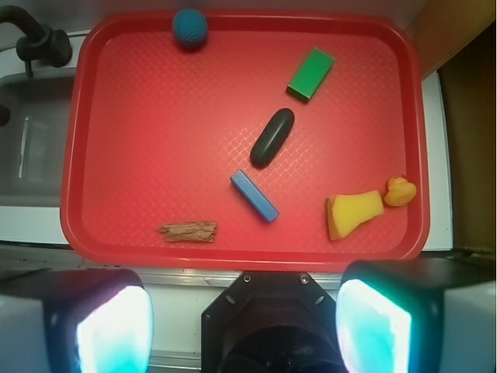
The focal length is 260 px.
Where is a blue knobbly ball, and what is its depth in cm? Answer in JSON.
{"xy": [190, 29], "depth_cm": 29.4}
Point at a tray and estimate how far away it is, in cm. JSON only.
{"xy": [156, 116], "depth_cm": 31.1}
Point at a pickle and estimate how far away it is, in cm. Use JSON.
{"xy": [272, 137], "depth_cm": 28.2}
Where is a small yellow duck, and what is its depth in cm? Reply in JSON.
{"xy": [401, 193], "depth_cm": 27.6}
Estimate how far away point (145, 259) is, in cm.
27.9
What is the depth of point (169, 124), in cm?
31.0
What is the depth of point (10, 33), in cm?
31.4
